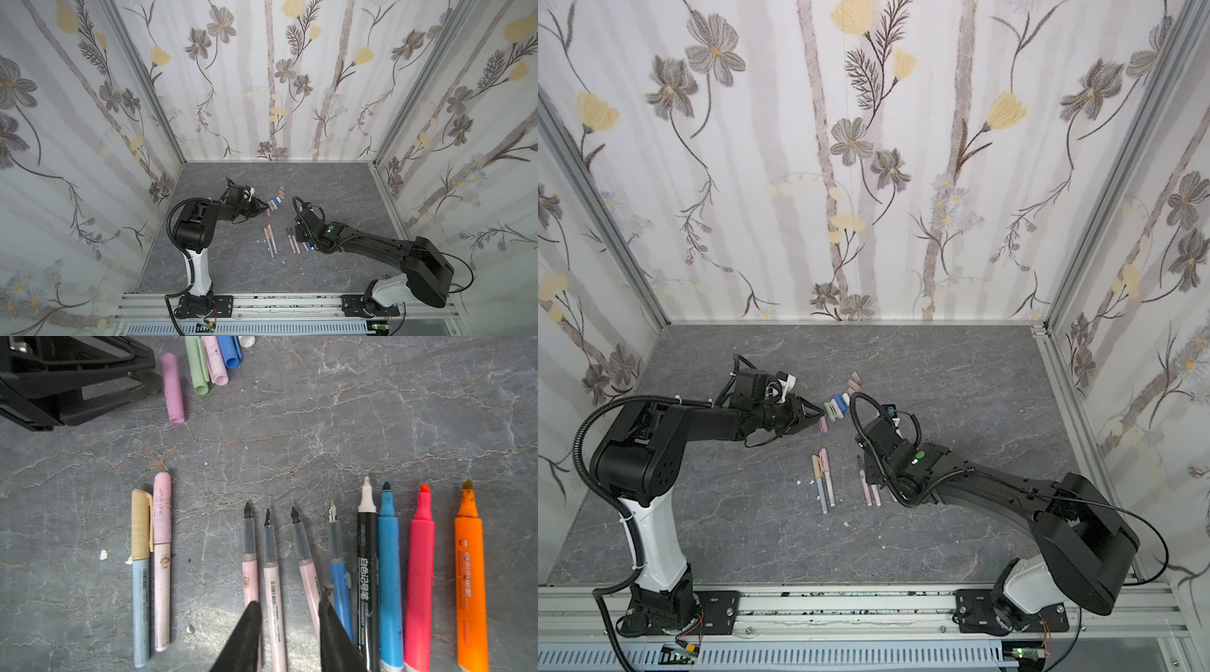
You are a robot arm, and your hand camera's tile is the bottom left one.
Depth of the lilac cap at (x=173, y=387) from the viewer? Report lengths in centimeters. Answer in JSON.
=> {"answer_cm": 20.4}
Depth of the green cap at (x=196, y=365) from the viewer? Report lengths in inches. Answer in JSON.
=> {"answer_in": 7.8}
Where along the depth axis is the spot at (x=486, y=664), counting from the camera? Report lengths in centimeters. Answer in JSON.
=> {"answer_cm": 12.5}
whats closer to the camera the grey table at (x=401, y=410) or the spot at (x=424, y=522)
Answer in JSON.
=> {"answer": "spot at (x=424, y=522)"}
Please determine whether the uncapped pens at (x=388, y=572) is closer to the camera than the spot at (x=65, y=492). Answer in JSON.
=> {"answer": true}
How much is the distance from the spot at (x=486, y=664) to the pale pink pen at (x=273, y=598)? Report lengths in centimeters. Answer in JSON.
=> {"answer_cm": 14.0}
